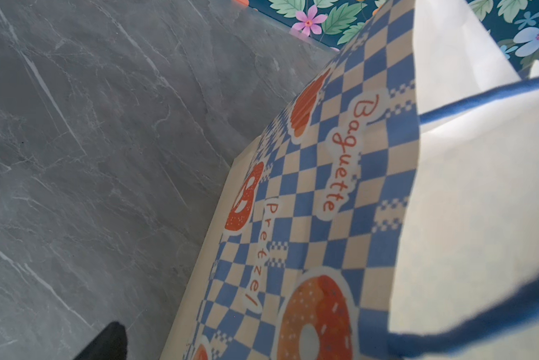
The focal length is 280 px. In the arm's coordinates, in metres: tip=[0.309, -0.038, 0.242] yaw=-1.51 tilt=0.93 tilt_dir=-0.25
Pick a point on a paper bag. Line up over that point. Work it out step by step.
Paper bag: at (319, 295)
Going straight down, the gripper lands at: (156, 317)
Gap right in the picture ≈ 0.021 m
Gap up in the picture ≈ 0.012 m
Picture right, in the arm's axes = (cos(yaw), sin(yaw)) = (cos(-1.51), sin(-1.51)) = (0.061, -0.998)
Picture up, in the arm's axes = (-sin(yaw), cos(yaw)) = (0.998, 0.061)
Move = gap right × picture right + gap up × picture up = 0.021 × (0.061, -0.998) + 0.012 × (0.998, 0.061) = (0.013, -0.020) m
Target = tip + move = (0.309, -0.038) + (0.013, -0.020) = (0.322, -0.058) m
Length of the move = √(0.013² + (-0.020)²) = 0.024 m
Lined up already (within 0.02 m)? 0.024 ≥ 0.02, so no
